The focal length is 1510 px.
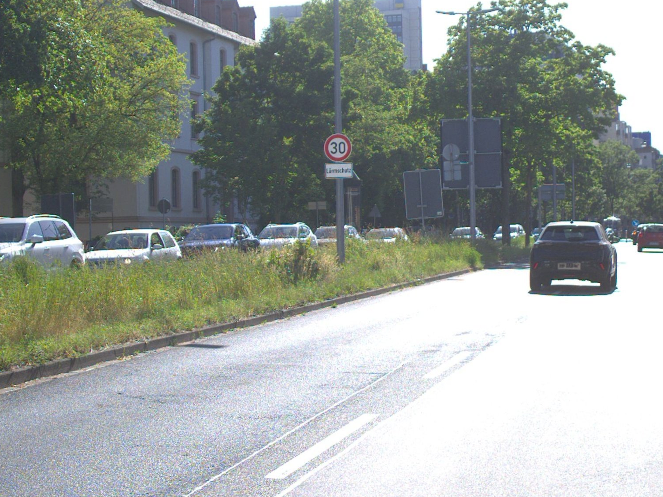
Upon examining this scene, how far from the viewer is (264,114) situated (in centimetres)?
7573

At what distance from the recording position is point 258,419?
11.7 m

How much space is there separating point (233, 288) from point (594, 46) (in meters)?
45.5

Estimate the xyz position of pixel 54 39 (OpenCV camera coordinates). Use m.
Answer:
(-8.67, -6.51, 47.39)

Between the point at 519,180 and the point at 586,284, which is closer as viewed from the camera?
the point at 586,284

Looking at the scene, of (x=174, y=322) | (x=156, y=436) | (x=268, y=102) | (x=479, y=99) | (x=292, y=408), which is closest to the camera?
(x=156, y=436)

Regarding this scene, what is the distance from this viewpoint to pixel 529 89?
62.6 metres

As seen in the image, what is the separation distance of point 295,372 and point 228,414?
333 cm

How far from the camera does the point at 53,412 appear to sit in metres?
12.2

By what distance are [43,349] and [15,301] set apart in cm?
61

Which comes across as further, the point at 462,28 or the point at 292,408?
the point at 462,28

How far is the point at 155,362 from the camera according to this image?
53.2 feet

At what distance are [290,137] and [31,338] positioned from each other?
59274mm

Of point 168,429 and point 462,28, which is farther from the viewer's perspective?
point 462,28

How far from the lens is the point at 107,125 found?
6299 cm

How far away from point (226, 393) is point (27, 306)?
3.00 metres

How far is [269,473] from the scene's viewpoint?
9.18m

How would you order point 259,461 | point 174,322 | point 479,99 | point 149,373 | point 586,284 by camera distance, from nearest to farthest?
1. point 259,461
2. point 149,373
3. point 174,322
4. point 586,284
5. point 479,99

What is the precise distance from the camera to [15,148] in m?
66.7

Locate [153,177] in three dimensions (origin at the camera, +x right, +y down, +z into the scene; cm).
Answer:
(-810, -321, 6897)

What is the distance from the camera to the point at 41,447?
33.6 feet

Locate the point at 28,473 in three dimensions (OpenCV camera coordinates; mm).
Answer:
(-1817, 1347, 9102)

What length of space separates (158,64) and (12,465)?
67.6 m
